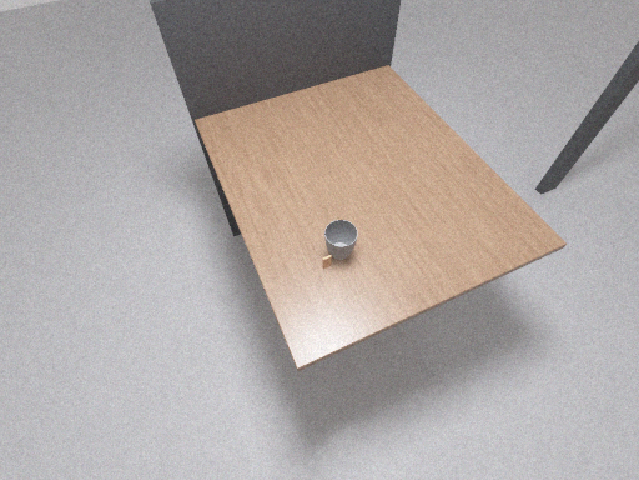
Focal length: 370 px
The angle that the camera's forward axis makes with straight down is 34 deg.
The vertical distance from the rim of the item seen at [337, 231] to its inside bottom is 95 mm.
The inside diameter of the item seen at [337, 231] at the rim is 90 mm.
